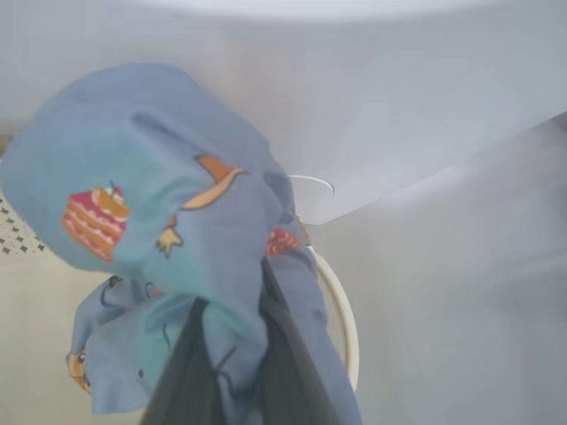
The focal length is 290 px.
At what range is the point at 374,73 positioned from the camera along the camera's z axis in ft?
0.547

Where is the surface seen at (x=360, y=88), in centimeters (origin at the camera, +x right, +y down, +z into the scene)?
(4.4, -7.2, 17.6)

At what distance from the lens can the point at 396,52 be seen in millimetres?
154

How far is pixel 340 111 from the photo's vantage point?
19.4 centimetres

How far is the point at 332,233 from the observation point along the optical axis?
42.4 centimetres

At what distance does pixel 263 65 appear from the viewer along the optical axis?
0.149 metres

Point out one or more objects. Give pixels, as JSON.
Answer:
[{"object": "blue garment", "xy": [148, 195]}]

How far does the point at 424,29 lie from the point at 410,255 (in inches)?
16.57

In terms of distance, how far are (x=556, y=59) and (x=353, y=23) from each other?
0.421ft

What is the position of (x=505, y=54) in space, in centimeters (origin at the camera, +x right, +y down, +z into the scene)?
(11.8, -8.4, 16.5)

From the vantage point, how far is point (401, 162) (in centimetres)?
27.6

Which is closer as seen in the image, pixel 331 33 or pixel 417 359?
pixel 331 33

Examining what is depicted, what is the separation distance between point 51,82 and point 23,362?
8.35 inches

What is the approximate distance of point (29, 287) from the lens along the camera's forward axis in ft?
0.701

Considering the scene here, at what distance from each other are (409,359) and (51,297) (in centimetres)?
44.6

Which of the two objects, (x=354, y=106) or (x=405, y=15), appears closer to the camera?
(x=405, y=15)

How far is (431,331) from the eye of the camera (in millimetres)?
462

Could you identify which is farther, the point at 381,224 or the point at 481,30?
the point at 381,224
